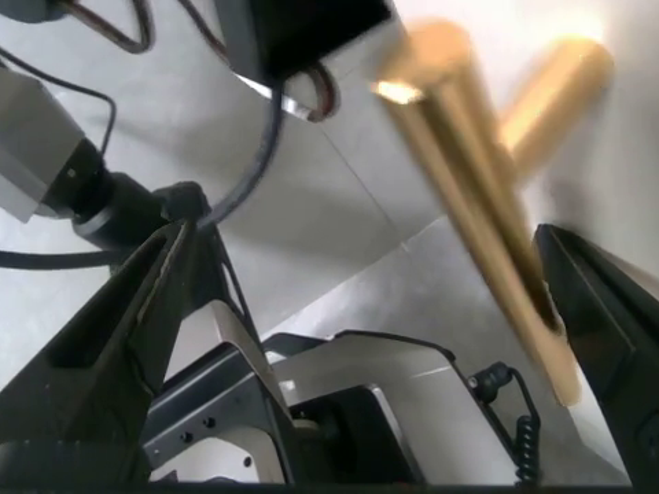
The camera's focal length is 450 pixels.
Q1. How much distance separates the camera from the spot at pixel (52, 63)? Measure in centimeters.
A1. 51.9 centimetres

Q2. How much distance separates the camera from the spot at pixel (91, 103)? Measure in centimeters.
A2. 56.3 centimetres

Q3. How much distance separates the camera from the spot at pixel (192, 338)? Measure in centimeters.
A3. 39.0 centimetres

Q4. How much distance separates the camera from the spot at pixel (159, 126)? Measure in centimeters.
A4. 60.8 centimetres

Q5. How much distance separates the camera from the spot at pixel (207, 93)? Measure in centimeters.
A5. 59.2 centimetres

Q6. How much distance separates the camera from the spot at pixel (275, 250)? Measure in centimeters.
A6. 83.9 centimetres

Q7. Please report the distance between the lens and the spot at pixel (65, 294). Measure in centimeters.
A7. 68.1 centimetres

